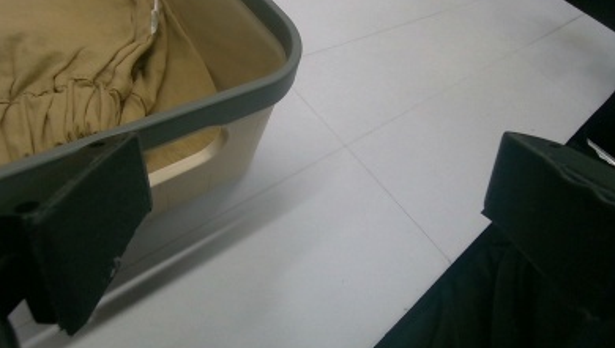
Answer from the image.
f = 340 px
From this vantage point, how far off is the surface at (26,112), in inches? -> 6.0 inches.
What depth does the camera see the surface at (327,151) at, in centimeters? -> It's 24.8 centimeters away.
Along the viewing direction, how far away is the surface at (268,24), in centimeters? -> 17.5 centimeters, roughly.
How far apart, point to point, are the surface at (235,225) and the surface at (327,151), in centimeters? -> 8.8 centimeters
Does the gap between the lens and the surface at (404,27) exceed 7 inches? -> Yes.
